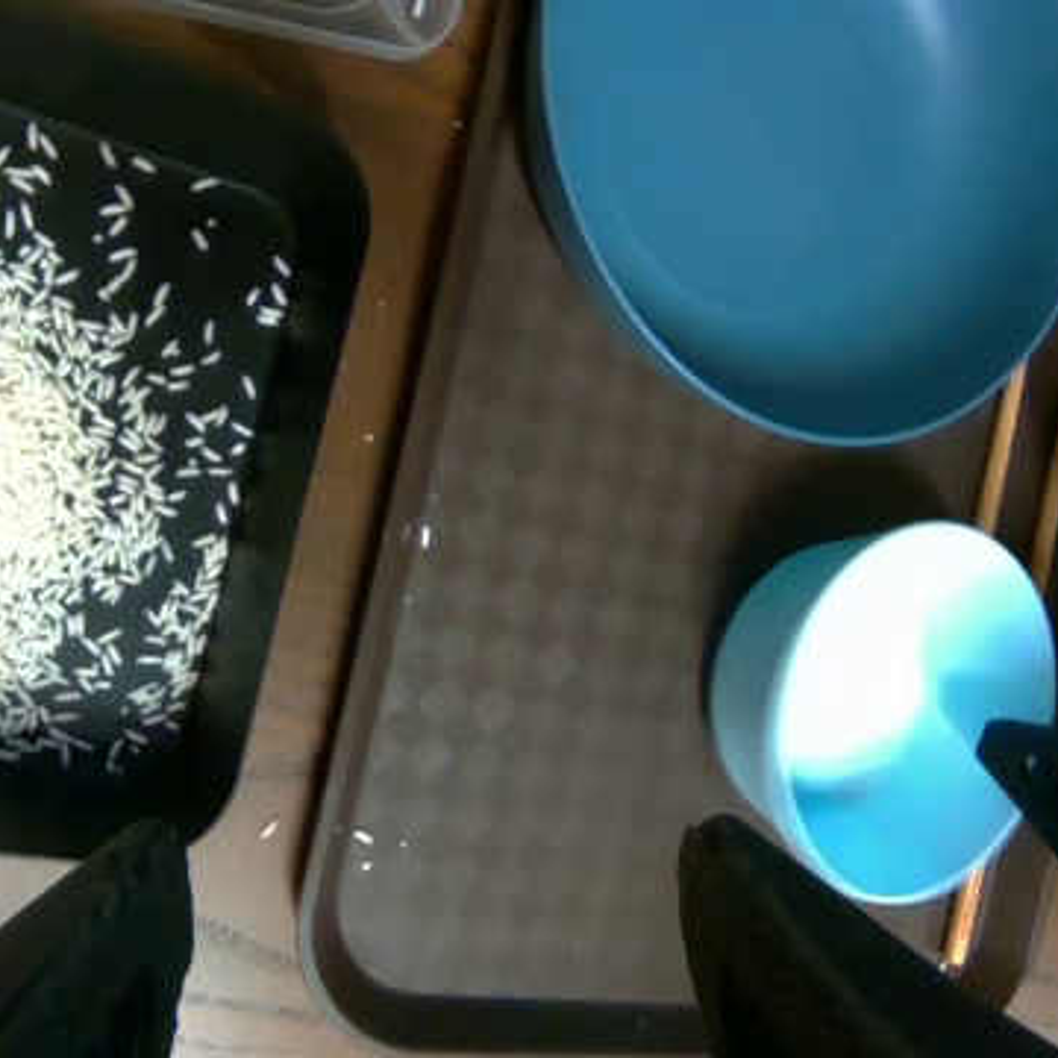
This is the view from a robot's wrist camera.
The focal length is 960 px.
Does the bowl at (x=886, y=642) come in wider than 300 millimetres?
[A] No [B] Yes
[A]
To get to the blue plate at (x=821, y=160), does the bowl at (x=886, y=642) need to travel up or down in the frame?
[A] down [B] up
[B]
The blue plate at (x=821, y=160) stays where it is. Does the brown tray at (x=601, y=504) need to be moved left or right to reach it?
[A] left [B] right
[B]
